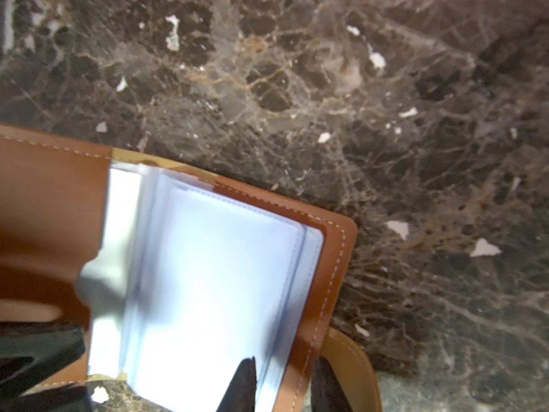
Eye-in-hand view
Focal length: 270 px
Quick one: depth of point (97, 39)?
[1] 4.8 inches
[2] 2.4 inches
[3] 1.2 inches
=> 1
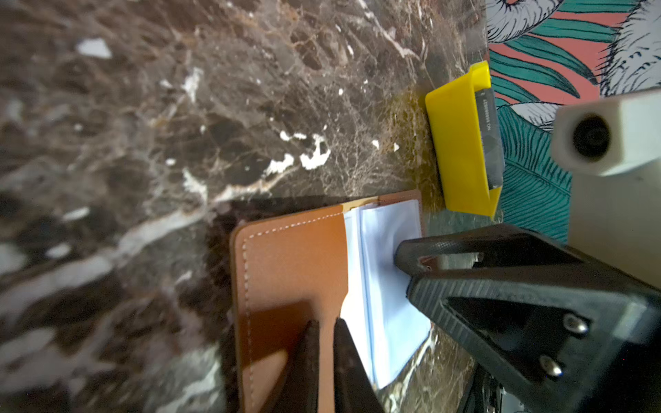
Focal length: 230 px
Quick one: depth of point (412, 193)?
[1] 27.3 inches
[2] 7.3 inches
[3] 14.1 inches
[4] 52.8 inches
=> 2
